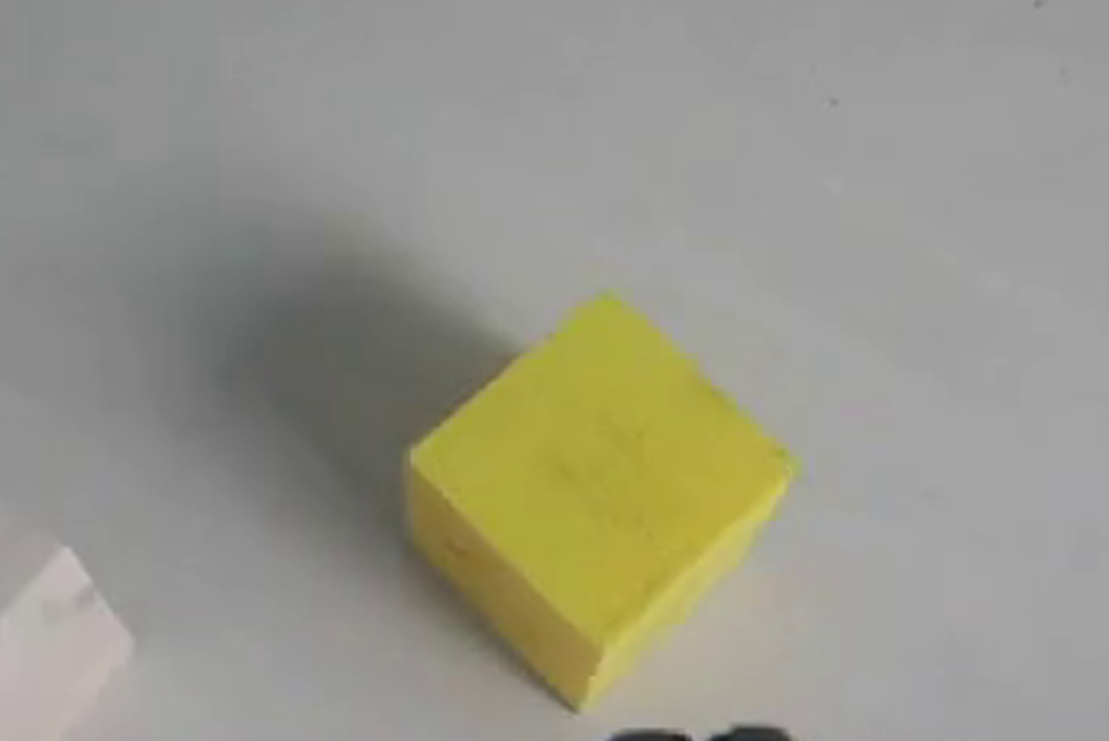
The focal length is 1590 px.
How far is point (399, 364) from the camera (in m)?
0.41
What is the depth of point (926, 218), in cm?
45.0
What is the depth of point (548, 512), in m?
0.33
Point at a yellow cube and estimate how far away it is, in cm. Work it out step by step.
Position in the image: (602, 483)
Edge pixels: (475, 604), (704, 375)
Size in the image = sqrt((704 - 475)**2 + (604 - 375)**2) = 324 px
Real size ~ 7.5 cm
Depth = focal length * real size / size in the image = 1590 * 7.5 / 324 = 36.8 cm
